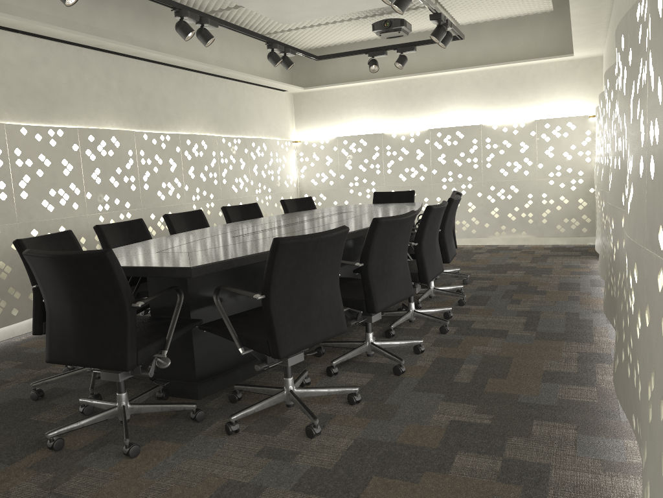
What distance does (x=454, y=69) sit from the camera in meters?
6.49

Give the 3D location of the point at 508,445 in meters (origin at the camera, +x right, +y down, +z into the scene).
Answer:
(0.61, 0.68, 1.98)

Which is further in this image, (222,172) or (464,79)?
(464,79)

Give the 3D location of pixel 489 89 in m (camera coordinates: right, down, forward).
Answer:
(1.81, -1.83, 6.60)

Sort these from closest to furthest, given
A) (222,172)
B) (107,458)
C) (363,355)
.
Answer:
1. (107,458)
2. (363,355)
3. (222,172)

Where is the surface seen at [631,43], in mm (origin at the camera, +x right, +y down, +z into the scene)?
(901, -617, 1724)

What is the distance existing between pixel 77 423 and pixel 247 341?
2.36ft

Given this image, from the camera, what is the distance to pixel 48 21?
411 centimetres

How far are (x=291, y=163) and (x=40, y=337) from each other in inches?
166

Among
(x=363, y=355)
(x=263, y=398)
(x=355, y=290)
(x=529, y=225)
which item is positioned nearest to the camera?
(x=263, y=398)

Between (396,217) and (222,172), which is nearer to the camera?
(396,217)

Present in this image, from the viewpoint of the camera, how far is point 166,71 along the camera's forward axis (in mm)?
5271

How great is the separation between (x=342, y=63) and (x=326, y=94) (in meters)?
0.44

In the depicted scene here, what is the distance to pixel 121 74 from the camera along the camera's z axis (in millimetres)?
4762

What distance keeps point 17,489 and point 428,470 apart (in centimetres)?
134

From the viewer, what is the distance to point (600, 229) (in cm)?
458

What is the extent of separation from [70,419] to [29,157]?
220cm

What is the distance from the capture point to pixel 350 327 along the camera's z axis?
3.61m

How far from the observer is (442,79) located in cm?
679

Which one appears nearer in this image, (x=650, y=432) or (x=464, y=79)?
(x=650, y=432)

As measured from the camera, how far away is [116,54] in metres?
4.68

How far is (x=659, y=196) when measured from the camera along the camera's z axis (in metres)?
1.15

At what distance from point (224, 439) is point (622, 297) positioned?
1.56m
